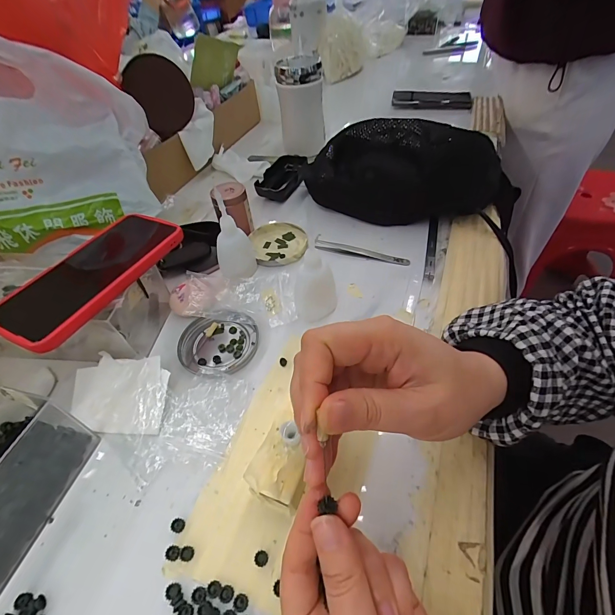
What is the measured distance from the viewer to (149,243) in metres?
0.518

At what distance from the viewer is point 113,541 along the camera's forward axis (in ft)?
0.767

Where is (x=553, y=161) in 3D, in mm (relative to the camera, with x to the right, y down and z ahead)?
(498, -295, 670)

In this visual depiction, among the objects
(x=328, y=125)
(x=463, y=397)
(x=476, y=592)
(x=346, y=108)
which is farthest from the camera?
(x=328, y=125)

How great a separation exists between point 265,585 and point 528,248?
94.2 centimetres

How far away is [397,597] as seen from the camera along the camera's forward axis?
0.530ft

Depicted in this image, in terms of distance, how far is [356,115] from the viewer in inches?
36.68

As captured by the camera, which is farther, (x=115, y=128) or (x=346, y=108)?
(x=346, y=108)

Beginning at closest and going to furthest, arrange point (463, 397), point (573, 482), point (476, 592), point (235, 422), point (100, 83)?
1. point (463, 397)
2. point (476, 592)
3. point (235, 422)
4. point (573, 482)
5. point (100, 83)

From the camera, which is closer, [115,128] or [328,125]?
[115,128]

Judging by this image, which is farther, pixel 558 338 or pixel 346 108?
pixel 346 108

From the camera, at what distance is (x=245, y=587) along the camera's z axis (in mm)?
212

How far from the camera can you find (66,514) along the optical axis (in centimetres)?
24.8

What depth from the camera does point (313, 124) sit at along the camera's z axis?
568 millimetres

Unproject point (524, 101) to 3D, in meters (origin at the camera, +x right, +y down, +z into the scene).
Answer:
(0.411, -0.389, 0.626)

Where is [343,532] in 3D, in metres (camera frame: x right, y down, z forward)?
(0.017, 0.107, 0.158)

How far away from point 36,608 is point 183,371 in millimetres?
174

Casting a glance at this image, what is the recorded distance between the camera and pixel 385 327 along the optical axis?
17.2cm

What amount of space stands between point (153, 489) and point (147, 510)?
1.4 centimetres

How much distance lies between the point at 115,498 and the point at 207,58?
2.088ft

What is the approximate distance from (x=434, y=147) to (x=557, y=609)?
434 millimetres

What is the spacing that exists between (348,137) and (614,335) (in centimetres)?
36.7

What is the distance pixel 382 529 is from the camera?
0.745ft
